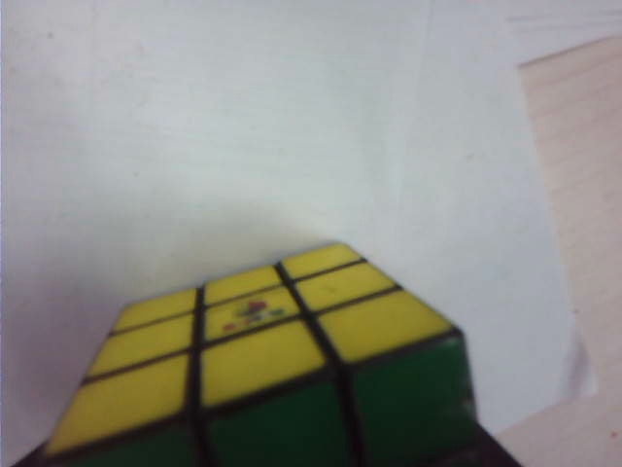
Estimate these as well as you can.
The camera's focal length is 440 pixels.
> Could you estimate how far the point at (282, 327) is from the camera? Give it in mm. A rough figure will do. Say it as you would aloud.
seventy-seven millimetres
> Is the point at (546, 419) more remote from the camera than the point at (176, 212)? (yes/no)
yes
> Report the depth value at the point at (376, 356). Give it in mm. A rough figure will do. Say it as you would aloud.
sixty-two millimetres
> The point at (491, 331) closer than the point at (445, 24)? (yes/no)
no
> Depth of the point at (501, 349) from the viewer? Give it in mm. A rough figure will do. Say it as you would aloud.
one hundred thirty-one millimetres
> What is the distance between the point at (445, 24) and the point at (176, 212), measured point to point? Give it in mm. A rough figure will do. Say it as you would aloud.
seventy-nine millimetres
